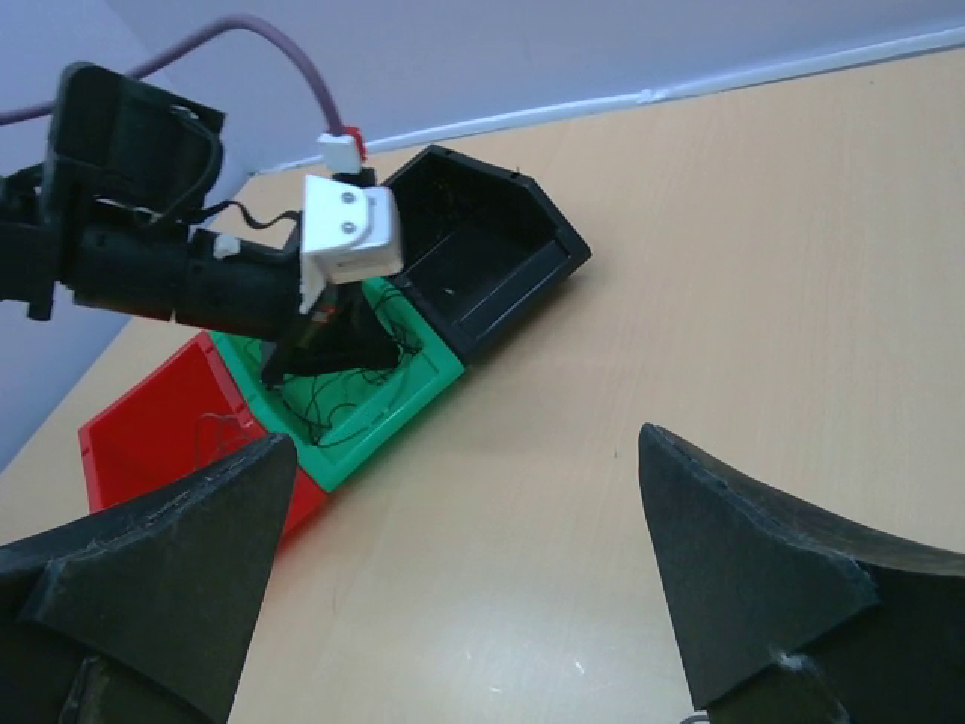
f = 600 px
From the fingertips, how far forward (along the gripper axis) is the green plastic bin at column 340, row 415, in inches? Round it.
6 inches
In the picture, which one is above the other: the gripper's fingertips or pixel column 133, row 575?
the gripper's fingertips
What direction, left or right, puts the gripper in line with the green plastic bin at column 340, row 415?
left
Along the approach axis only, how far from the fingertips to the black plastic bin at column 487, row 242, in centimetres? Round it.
34 centimetres
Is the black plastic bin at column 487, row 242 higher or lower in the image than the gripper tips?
higher
